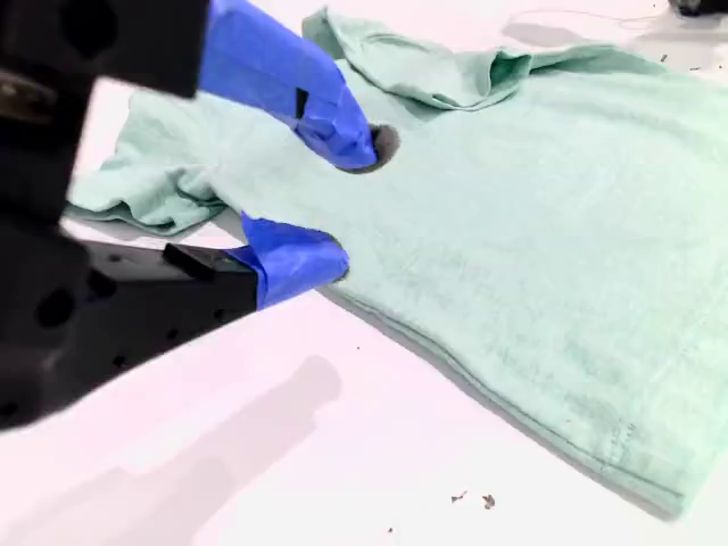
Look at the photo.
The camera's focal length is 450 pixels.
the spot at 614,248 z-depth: 0.261m
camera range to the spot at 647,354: 0.218m
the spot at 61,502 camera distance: 0.199m
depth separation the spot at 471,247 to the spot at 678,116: 0.057m
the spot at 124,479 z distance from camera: 0.204m
